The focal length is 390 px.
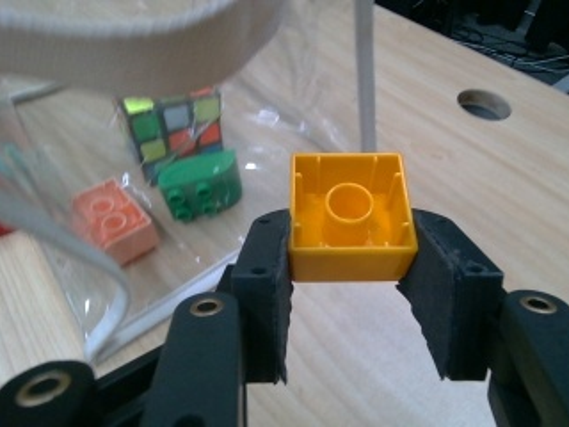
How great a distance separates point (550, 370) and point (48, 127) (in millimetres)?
349

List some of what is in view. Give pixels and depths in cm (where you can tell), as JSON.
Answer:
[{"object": "orange brick", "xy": [349, 217]}, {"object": "salmon brick", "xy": [114, 219], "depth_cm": 22.4}, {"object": "puzzle cube", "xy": [169, 123], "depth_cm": 24.2}, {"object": "green brick", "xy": [201, 185], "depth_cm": 23.2}]

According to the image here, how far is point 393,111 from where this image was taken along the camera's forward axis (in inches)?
13.06

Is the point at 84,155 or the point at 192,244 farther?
the point at 84,155

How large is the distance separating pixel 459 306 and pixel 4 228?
261 millimetres

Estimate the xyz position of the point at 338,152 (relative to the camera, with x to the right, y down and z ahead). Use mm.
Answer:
(42, -47, 297)

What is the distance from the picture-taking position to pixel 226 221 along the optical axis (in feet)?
0.825

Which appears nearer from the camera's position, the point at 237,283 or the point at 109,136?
the point at 237,283

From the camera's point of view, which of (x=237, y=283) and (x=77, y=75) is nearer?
(x=237, y=283)

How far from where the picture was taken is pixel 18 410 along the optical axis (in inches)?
2.01

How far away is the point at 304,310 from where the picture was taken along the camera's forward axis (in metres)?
0.212

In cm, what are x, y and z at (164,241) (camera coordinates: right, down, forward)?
(-7.2, 1.7, 24.1)

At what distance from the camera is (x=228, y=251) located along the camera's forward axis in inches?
9.30

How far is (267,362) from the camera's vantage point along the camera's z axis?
7.3 cm

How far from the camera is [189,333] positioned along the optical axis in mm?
62

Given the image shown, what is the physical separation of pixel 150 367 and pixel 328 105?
30.0 centimetres

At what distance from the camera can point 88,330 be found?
0.676 ft

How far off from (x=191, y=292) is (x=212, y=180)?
0.218ft
